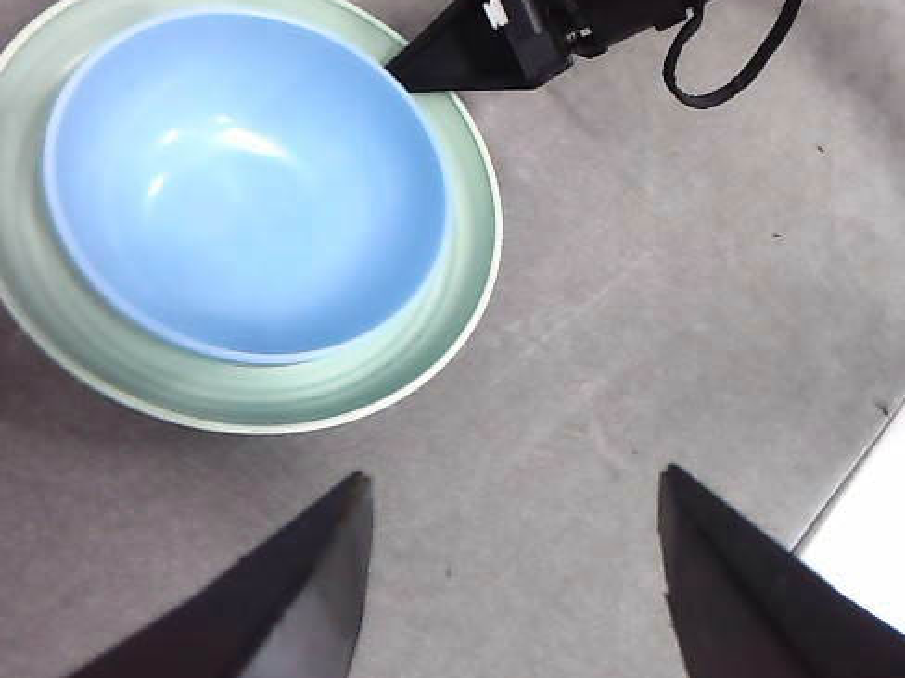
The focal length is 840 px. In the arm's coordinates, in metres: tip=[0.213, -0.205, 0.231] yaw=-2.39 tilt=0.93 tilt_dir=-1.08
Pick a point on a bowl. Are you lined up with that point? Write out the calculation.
Bowl: pixel (247, 180)
Spot straight below the gripper: (330, 667)
Error right in the image ≈ -0.057 m
Error up in the image ≈ 0.181 m
Image right, in the arm's axes = (cos(yaw), sin(yaw)) = (cos(-2.39), sin(-2.39)) = (-0.731, -0.683)
Image up, in the arm's axes = (-sin(yaw), cos(yaw)) = (0.683, -0.731)
Move = error right × image right + error up × image up = -0.057 × (-0.731, -0.683) + 0.181 × (0.683, -0.731) = (0.165, -0.093) m
Target = tip + move = (0.213, -0.205) + (0.165, -0.093) = (0.378, -0.298) m
Length of the move = √(0.165² + (-0.093)²) = 0.189 m
Lined up (within 0.02 m)? 0.189 ≥ 0.02, so no
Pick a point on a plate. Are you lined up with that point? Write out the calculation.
Plate: pixel (470, 243)
Spot straight below the gripper: (330, 667)
Error right in the image ≈ 0.038 m
Error up in the image ≈ 0.166 m
Image right, in the arm's axes = (cos(yaw), sin(yaw)) = (cos(-2.39), sin(-2.39)) = (-0.731, -0.683)
Image up, in the arm's axes = (-sin(yaw), cos(yaw)) = (0.683, -0.731)
Move = error right × image right + error up × image up = 0.038 × (-0.731, -0.683) + 0.166 × (0.683, -0.731) = (0.086, -0.147) m
Target = tip + move = (0.213, -0.205) + (0.086, -0.147) = (0.299, -0.352) m
Length of the move = √(0.086² + (-0.147)²) = 0.170 m
Lined up (within 0.02 m)? 0.170 ≥ 0.02, so no
